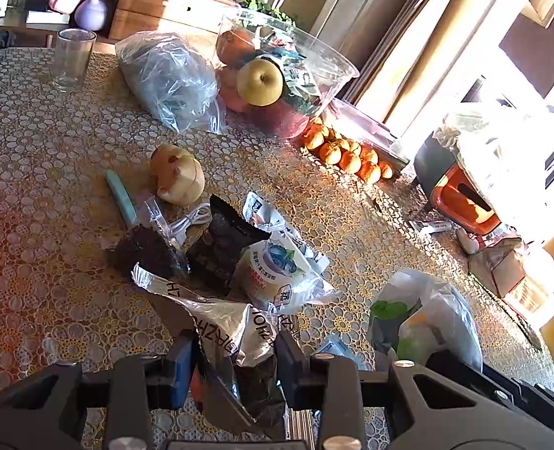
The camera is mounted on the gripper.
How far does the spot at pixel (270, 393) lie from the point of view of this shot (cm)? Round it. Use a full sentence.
The spot at pixel (270, 393) is at a depth of 12 centimeters.

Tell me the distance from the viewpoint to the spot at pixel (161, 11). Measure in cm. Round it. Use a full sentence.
The spot at pixel (161, 11) sits 132 centimeters from the camera.

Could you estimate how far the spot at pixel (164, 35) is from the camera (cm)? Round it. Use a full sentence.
From the viewpoint of this photo, the spot at pixel (164, 35) is 50 centimeters away.

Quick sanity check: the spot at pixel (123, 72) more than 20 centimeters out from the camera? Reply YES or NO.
YES

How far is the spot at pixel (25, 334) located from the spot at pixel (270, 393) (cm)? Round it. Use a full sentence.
The estimated distance from the spot at pixel (270, 393) to the spot at pixel (25, 334) is 19 centimeters.

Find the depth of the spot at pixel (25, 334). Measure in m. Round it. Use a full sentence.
Looking through the camera, the spot at pixel (25, 334) is about 0.20 meters away.

